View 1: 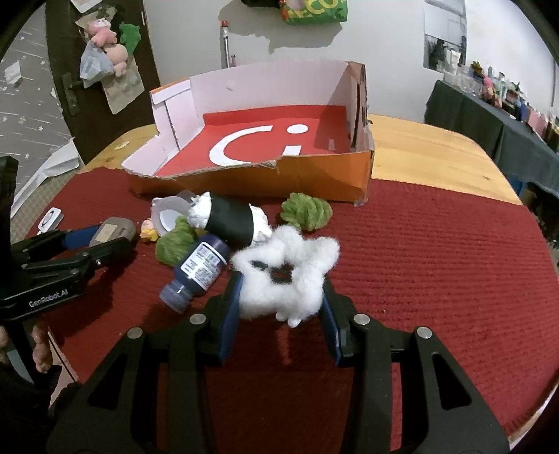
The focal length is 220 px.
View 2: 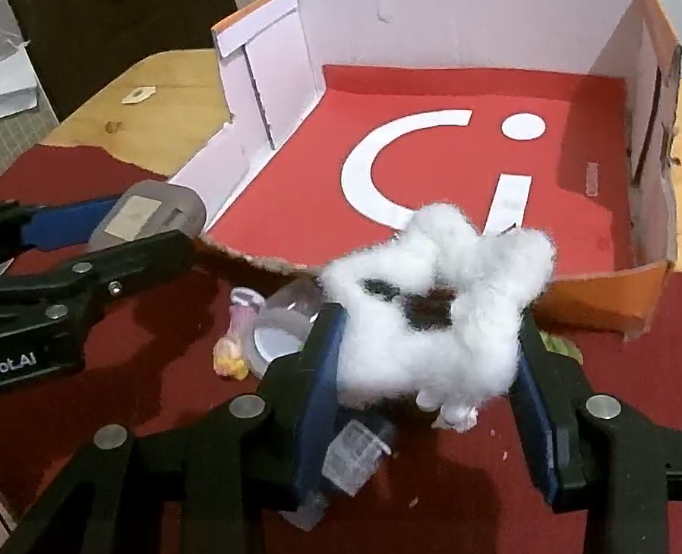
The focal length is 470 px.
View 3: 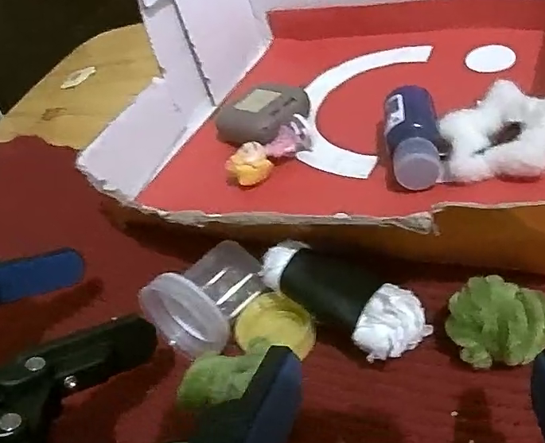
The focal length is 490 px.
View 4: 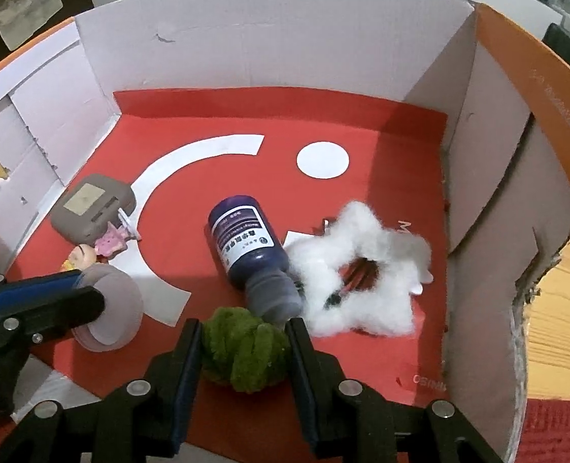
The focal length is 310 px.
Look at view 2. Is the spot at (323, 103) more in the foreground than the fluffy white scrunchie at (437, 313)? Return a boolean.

false

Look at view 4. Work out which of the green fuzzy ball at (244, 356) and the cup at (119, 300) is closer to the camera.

the green fuzzy ball

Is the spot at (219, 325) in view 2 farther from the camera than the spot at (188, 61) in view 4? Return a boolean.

true

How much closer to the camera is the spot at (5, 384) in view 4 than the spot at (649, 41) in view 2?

14.8 cm

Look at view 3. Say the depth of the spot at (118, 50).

~56.7 cm

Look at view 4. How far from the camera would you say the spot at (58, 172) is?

~19.0 cm

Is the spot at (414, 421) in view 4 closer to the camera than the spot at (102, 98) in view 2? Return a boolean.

true

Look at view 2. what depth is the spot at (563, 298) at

~17.2 cm

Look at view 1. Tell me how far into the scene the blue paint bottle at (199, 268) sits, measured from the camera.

~13.0 cm

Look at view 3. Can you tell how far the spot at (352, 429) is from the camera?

~15.8 cm

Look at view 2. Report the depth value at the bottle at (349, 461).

~17.2 cm

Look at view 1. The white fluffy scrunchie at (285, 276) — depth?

~12.3 cm

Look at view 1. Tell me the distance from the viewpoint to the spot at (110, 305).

~13.5 cm

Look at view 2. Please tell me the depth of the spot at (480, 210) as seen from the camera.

~26.9 cm

